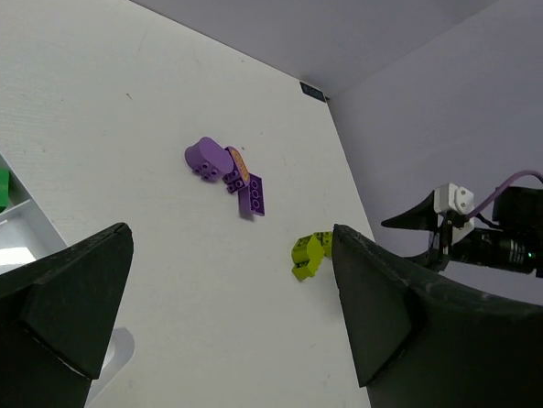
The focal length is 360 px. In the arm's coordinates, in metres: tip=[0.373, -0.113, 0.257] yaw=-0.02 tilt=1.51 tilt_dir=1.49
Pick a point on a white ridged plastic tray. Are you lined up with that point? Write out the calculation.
White ridged plastic tray: pixel (8, 240)
Where the gripper would land if it went straight down: (29, 327)
Offset right in the picture ~ -0.039 m
Offset up in the picture ~ 0.063 m
Picture right, in the arm's axes = (cos(yaw), sin(yaw)) = (cos(-0.02), sin(-0.02)) = (1.000, -0.020)
Picture up, in the arm's axes = (-sin(yaw), cos(yaw)) = (0.020, 1.000)
Move = offset right * picture right + offset up * picture up = -0.039 * (1.000, -0.020) + 0.063 * (0.020, 1.000) = (-0.038, 0.064) m
Goal = tip + move = (0.373, -0.113) + (-0.038, 0.064) = (0.335, -0.049) m
Length of the move = sqrt((-0.038)**2 + 0.064**2) = 0.074 m
Lined up (within 0.02 m)? 0.074 >= 0.02, so no
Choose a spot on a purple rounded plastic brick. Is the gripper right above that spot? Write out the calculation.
Purple rounded plastic brick: pixel (208, 159)
Where the gripper would land if it went straight down: (29, 327)
Offset right in the picture ~ 0.137 m
Offset up in the picture ~ 0.231 m
Picture right, in the arm's axes = (cos(yaw), sin(yaw)) = (cos(-0.02), sin(-0.02)) = (1.000, -0.020)
Picture up, in the arm's axes = (-sin(yaw), cos(yaw)) = (0.020, 1.000)
Move = offset right * picture right + offset up * picture up = 0.137 * (1.000, -0.020) + 0.231 * (0.020, 1.000) = (0.142, 0.228) m
Goal = tip + move = (0.373, -0.113) + (0.142, 0.228) = (0.515, 0.115) m
Length of the move = sqrt(0.142**2 + 0.228**2) = 0.269 m
Lined up (within 0.02 m)? 0.269 >= 0.02, so no
